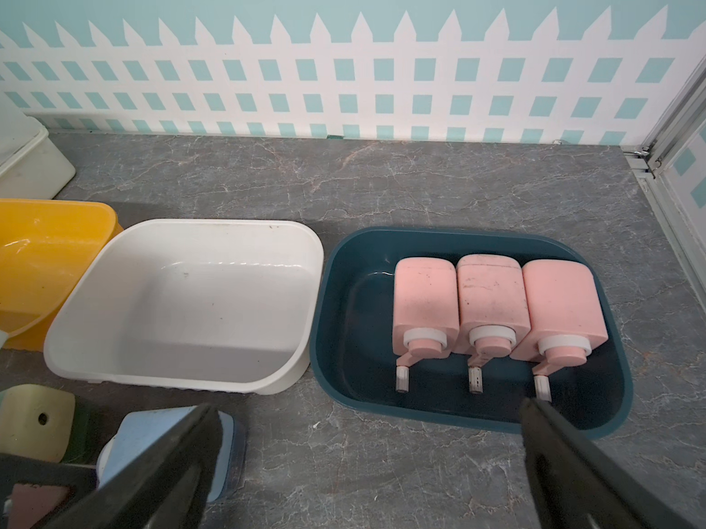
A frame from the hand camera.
1. How far away from the viewer does the spot at pixel 621,276 sit? A rough figure will do.
13 inches
2. How much farther from the camera is the spot at pixel 84,189 than the dark blue oval plastic tub at 348,293? A rough figure will do.
7 inches
3. Estimate the distance from the camera to the spot at pixel 242,160. A rough figure will do.
20 inches
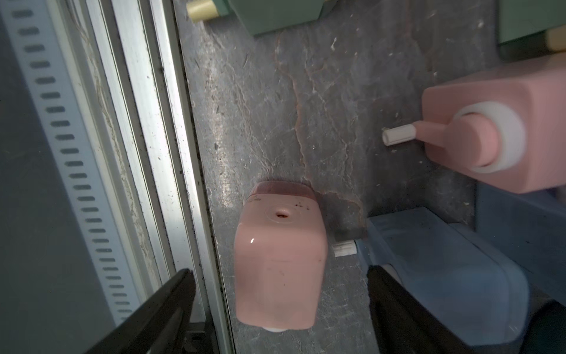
4. How far away from the viewer does the pink sharpener at 280,263 sit? A rough figure will do.
4 inches
5. How much farther from the camera is the spot at pixel 91,179 than the spot at pixel 262,96? A rough figure will do.
1 inch
6. Estimate the distance from the camera to the spot at pixel 142,73. A rough figure will do.
6 inches
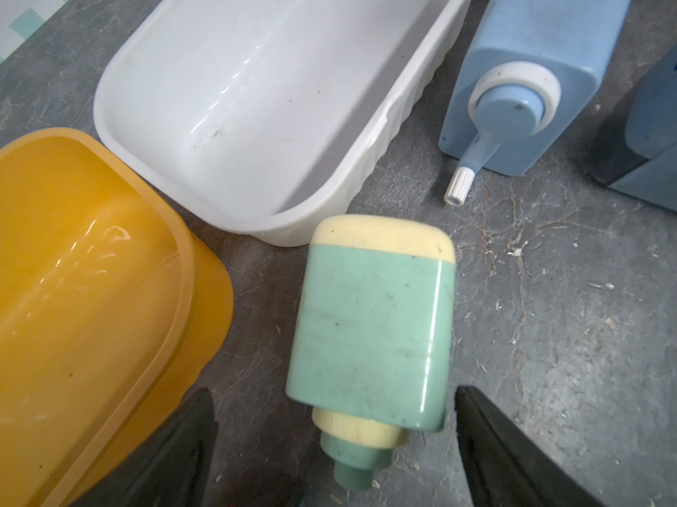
7. How far away from the viewer does the yellow storage box at 189,280 sit? A rough figure will do.
5 inches
8. Estimate the distance from the camera to the green pencil sharpener at 372,324. A rough figure will do.
4 inches
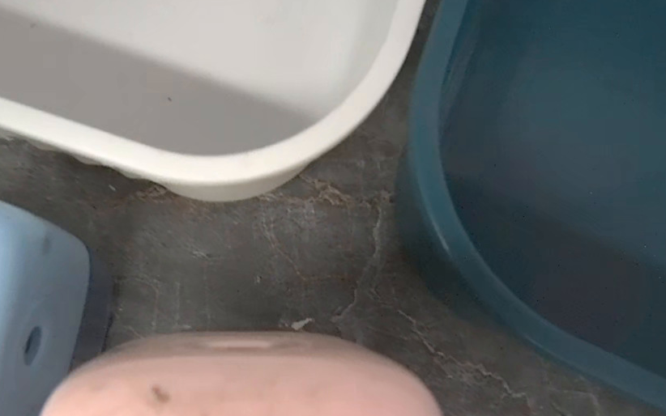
9. How far away from the viewer does the dark blue bin at 425,162 sit? A rough figure will do.
5 inches
10. Estimate the distance from the camera to the spot at pixel 663,316. A rough figure will do.
8 inches
